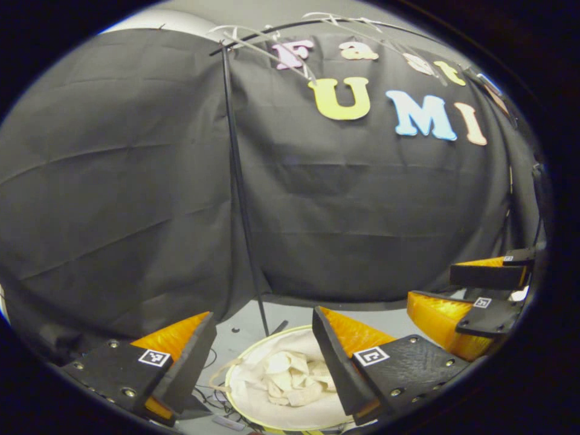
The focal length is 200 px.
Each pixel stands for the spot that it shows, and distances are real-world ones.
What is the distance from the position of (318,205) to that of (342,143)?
34.2 centimetres

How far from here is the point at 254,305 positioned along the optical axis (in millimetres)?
987

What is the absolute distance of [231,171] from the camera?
91.5 cm

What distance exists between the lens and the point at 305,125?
810mm

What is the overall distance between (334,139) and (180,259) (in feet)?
2.961

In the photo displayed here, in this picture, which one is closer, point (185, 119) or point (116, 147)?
point (116, 147)

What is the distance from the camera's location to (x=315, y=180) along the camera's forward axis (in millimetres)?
843

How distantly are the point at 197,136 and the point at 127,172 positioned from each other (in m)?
0.387

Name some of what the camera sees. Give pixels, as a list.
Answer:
- round laundry hamper [238,399]
- cream clothes [292,377]
- thin black pole [241,193]

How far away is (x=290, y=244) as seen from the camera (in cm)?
93.4

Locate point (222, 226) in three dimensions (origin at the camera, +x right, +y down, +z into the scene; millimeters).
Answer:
(-316, 47, 865)

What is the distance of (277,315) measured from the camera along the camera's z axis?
90.0cm

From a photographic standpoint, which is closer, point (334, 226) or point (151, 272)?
point (151, 272)

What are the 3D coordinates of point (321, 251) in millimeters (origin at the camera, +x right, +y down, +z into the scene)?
(156, 185, 907)

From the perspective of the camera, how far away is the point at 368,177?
78.0cm

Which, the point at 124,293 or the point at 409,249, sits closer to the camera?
the point at 124,293

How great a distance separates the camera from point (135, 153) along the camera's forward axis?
0.497m

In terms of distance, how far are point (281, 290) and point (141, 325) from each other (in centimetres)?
79.8
